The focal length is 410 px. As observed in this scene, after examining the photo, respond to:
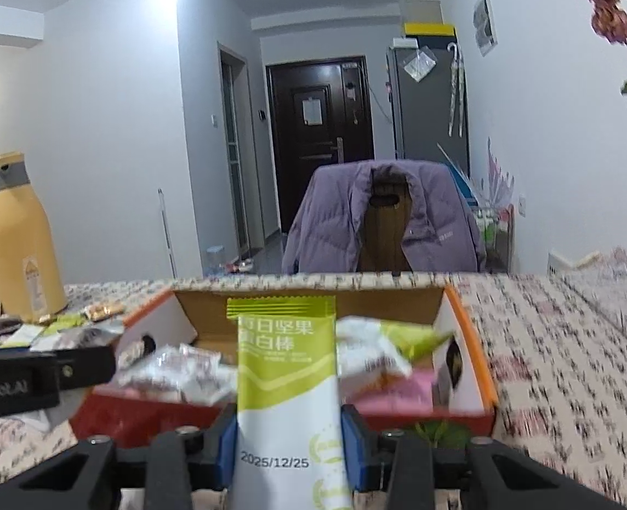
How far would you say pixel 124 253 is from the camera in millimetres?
2991

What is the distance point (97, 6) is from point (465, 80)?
2910mm

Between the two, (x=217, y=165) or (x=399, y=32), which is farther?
(x=399, y=32)

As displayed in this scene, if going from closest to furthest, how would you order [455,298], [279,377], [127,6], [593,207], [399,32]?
[279,377] < [455,298] < [593,207] < [127,6] < [399,32]

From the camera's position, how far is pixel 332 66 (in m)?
4.525

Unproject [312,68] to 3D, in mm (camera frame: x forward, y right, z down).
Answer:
(4563, 15, -2255)

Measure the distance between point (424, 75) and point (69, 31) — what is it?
9.393ft

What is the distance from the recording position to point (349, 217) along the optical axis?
4.082 ft

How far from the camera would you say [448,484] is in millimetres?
81

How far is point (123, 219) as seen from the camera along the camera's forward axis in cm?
292.3

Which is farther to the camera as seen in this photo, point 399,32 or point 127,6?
point 399,32

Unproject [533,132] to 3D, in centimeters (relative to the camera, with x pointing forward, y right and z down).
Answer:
(155.3, 95.7, -56.9)

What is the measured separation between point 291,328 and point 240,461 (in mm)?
68

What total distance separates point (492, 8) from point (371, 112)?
2.883m

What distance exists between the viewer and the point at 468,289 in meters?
0.620

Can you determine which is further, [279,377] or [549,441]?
[549,441]

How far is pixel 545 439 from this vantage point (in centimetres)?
26.7

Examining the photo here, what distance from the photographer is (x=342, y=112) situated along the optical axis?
4.659 m

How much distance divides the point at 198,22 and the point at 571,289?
3.318 meters

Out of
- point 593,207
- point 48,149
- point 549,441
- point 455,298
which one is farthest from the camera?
point 48,149

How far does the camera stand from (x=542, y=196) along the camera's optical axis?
1.518m

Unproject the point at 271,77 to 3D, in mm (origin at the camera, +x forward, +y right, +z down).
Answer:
(4650, -478, -2195)

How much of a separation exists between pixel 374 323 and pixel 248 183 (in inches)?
153.05
